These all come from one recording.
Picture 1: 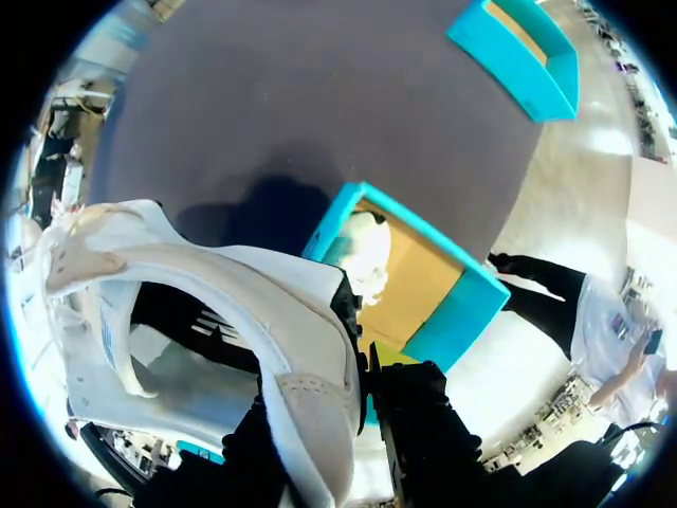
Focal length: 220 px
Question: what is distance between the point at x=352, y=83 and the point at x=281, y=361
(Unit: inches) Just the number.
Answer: 15.4

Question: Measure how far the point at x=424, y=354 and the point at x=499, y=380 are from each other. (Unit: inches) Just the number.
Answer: 104.4

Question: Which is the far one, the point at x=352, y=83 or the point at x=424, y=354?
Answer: point at x=424, y=354

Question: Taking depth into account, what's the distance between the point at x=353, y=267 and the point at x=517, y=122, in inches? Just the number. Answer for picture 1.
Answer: 19.5

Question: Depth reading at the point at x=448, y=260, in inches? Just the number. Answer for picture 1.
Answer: 16.1

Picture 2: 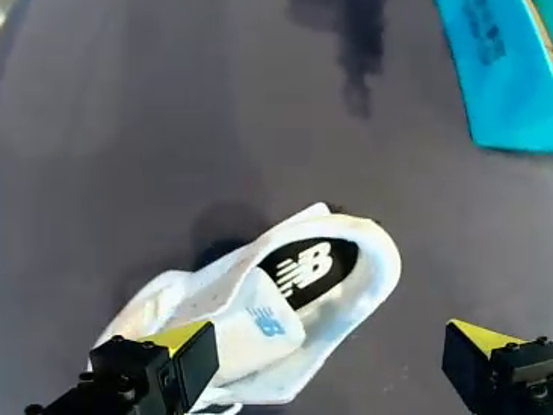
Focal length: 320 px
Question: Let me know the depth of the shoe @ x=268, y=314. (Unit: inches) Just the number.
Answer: 7.6

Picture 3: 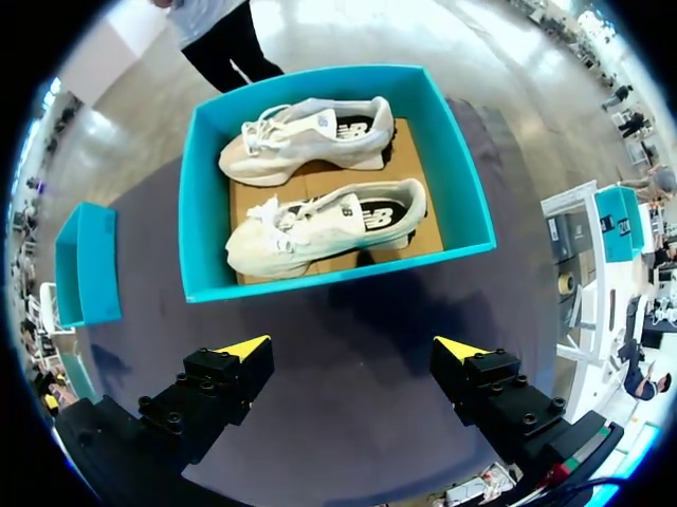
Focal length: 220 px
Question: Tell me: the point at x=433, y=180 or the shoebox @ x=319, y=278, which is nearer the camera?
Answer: shoebox @ x=319, y=278

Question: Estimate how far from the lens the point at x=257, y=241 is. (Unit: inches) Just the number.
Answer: 11.0

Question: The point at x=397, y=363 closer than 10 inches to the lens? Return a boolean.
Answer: False

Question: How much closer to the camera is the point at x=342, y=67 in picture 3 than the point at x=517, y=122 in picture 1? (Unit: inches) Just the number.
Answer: 3.8

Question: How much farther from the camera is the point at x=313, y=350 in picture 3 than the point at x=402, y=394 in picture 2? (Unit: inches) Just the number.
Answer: 2.4

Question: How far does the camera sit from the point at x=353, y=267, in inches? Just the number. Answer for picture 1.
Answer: 12.1

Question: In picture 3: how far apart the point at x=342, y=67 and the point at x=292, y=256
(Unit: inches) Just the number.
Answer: 11.1

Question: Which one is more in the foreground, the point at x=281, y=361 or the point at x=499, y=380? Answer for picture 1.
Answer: point at x=281, y=361

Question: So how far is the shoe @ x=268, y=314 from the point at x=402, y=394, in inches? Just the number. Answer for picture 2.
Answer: 8.3

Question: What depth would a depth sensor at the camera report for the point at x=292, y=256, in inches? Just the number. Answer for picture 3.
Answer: 10.7

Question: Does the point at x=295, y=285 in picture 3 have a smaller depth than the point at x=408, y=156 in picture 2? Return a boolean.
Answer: True

